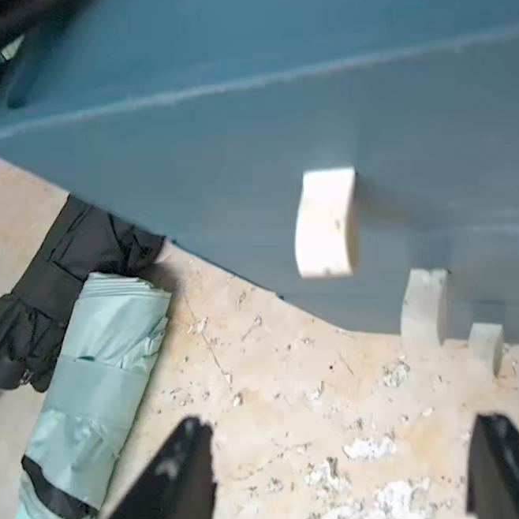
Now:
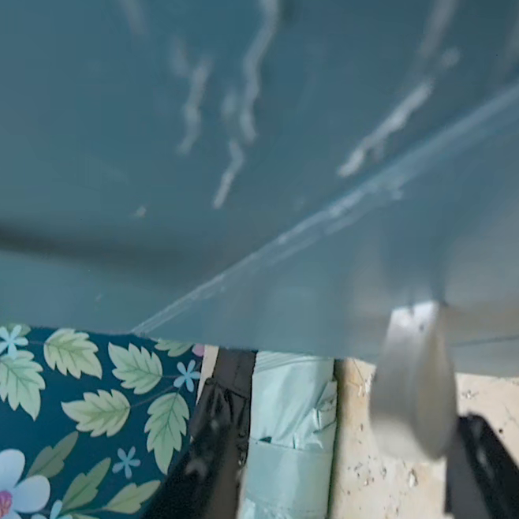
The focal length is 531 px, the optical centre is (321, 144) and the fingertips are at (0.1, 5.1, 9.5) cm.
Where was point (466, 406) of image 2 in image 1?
[303, 348]
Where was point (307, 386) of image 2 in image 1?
[143, 317]
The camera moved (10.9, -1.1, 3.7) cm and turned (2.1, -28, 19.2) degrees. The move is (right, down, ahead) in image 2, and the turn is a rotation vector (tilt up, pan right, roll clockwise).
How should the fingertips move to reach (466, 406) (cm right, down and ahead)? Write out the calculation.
In image 1: (303, 348)
Lens distortion: small
With the camera's turn undone = (303, 348) rotated by (-2.1, 28, -19.2) degrees = (666, 348)
Shift in x = 666 - 466 = 200 px
Pixels from centre = 666 - 321 = 345 px
Depth = (focal length · move right - pixels from centre · move ahead) / shift = (531 · 10.9 - 345 · 3.7) / 200 = (5787.9 - 1276.5) / 200 = 4511.4 / 200 = 22.6 cm
Right of the camera ≈ 6.2 cm
Down from the camera ≈ 10.4 cm
From the fingertips = (right, down, depth) - fingertips = (6.2, 10.4, 22.6) - (0.1, 5.1, 9.5) = (6.1, 5.3, 13.1) cm
Between the fingers? no
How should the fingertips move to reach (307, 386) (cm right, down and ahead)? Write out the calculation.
In image 1: (143, 317)
Lens distortion: small
With the camera's turn undone = (143, 317) rotated by (-2.1, 28, -19.2) degrees = (474, 342)
Shift in x = 474 - 307 = 167 px
Pixels from centre = 474 - 321 = 153 px
Depth = (focal length · move right - pixels from centre · move ahead) / shift = (531 · 10.9 - 153 · 3.7) / 167 = (5787.9 - 566.1) / 167 = 5221.8 / 167 = 31.3 cm
Right of the camera ≈ -0.8 cm
Down from the camera ≈ 13.4 cm
From the fingertips = (right, down, depth) - fingertips = (-0.8, 13.4, 31.3) - (0.1, 5.1, 9.5) = (-0.9, 8.3, 21.8) cm
Between the fingers? no
